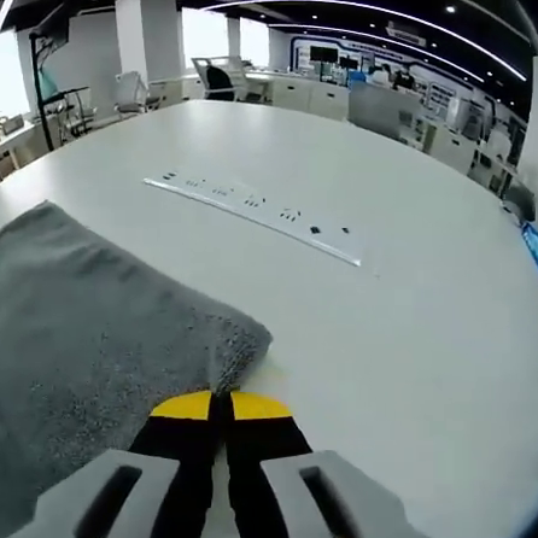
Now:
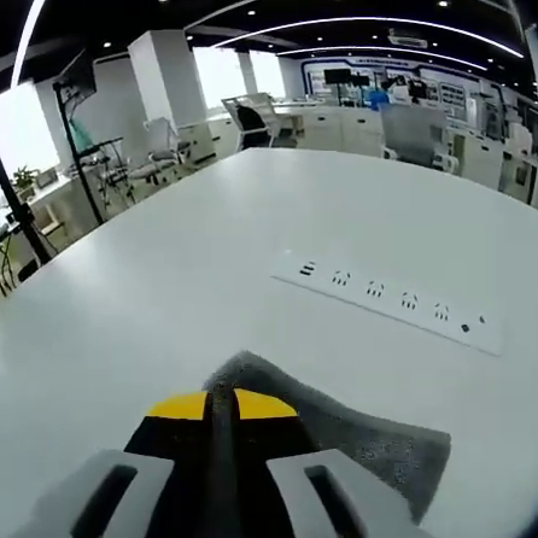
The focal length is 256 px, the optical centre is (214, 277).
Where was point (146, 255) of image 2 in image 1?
[63, 173]
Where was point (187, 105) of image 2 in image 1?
[162, 62]
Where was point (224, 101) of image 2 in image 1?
[195, 60]
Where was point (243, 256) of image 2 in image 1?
[129, 169]
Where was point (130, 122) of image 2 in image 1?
[106, 76]
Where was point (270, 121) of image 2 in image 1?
[239, 83]
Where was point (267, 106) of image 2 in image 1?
[239, 70]
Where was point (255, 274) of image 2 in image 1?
[130, 180]
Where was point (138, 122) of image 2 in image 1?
[112, 76]
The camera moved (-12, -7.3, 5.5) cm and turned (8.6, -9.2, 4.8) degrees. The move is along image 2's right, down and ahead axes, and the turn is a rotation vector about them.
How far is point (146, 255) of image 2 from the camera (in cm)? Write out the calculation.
Same point in image 1: (63, 173)
Lens distortion: too large to triangulate
Depth ≈ 39.6 cm
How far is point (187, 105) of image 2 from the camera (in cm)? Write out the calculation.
Same point in image 1: (162, 62)
Lens distortion: too large to triangulate
Depth ≈ 350.9 cm
